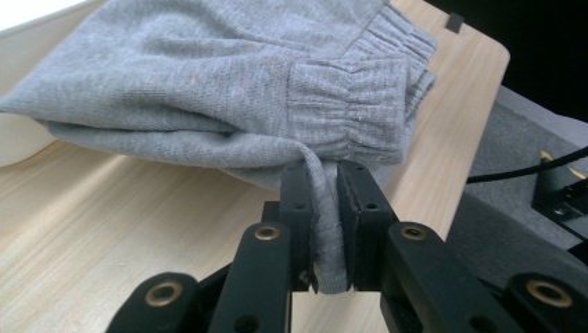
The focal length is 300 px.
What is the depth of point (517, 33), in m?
1.082
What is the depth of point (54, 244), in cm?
18.3
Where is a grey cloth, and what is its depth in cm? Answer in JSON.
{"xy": [239, 86], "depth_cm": 12.0}
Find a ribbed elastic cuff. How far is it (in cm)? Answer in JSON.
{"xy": [346, 93], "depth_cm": 12.1}
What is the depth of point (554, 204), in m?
1.214
